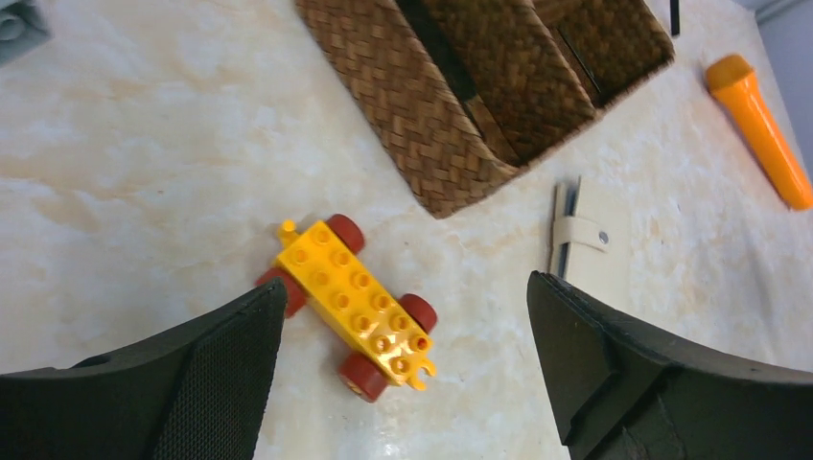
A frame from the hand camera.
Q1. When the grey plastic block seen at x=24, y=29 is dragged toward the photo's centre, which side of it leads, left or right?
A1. right

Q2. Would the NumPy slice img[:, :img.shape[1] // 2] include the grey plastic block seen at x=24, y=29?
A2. yes

